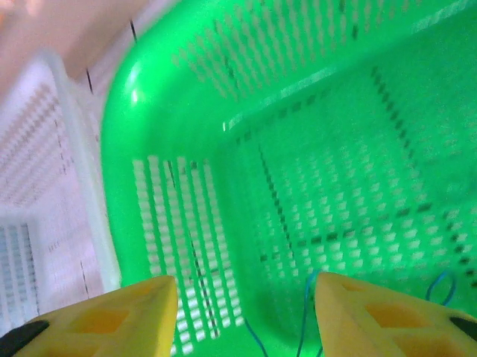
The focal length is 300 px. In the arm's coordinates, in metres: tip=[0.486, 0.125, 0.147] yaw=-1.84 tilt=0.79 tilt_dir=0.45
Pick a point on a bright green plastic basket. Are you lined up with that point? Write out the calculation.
Bright green plastic basket: pixel (287, 139)
Going straight down, the gripper lands at: (350, 245)
Error right in the picture: about -0.040 m
Error up in the picture: about 0.078 m
Picture right, in the arm's axes = (cos(yaw), sin(yaw)) = (cos(-1.84), sin(-1.84)) = (-0.266, -0.964)
Picture up, in the arm's axes = (-sin(yaw), cos(yaw)) = (0.964, -0.266)
Move = error right * picture right + error up * picture up = -0.040 * (-0.266, -0.964) + 0.078 * (0.964, -0.266) = (0.086, 0.018) m
Target = tip + move = (0.486, 0.125) + (0.086, 0.018) = (0.572, 0.143) m
Distance to move = sqrt(0.086^2 + 0.018^2) = 0.088 m
Lined up (within 0.02 m)? 0.088 >= 0.02, so no
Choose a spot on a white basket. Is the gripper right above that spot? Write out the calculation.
White basket: pixel (58, 262)
Going straight down, the gripper lands at: (350, 245)
Error right in the picture: about -0.399 m
Error up in the picture: about -0.042 m
Picture right, in the arm's axes = (cos(yaw), sin(yaw)) = (cos(-1.84), sin(-1.84)) = (-0.266, -0.964)
Picture up, in the arm's axes = (-sin(yaw), cos(yaw)) = (0.964, -0.266)
Move = error right * picture right + error up * picture up = -0.399 * (-0.266, -0.964) + (-0.042) * (0.964, -0.266) = (0.066, 0.396) m
Target = tip + move = (0.486, 0.125) + (0.066, 0.396) = (0.552, 0.521) m
Distance to move = sqrt(0.066^2 + 0.396^2) = 0.401 m
Lined up (within 0.02 m)? 0.401 >= 0.02, so no
